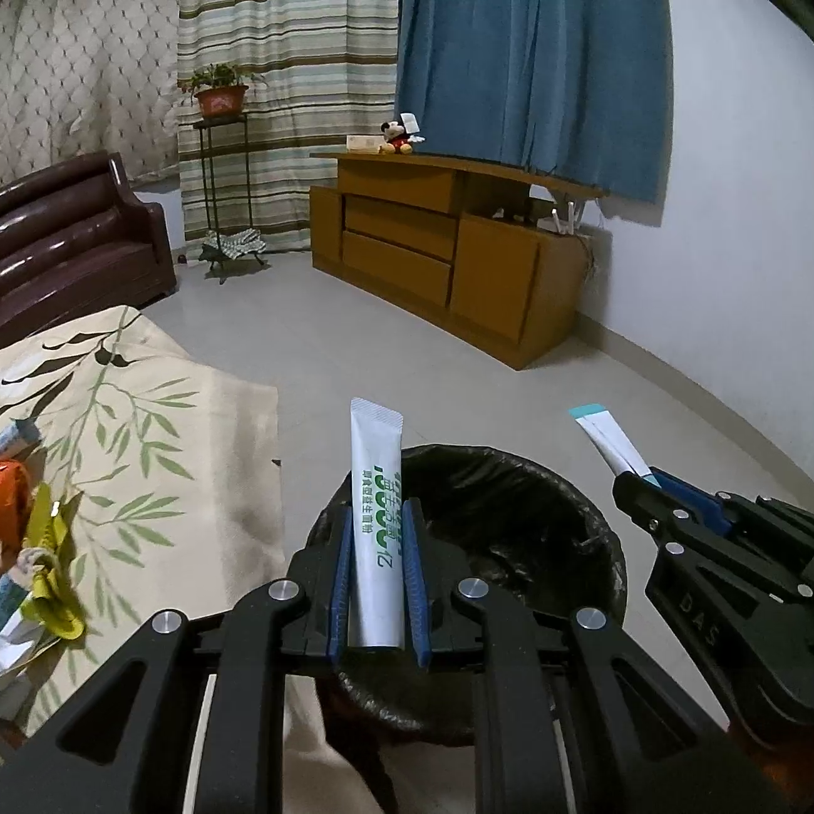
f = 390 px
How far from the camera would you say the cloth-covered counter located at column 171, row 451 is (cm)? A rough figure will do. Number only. 18
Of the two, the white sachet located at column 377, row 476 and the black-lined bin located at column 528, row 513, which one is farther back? black-lined bin
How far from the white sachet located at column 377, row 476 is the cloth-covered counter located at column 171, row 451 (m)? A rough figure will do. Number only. 0.13
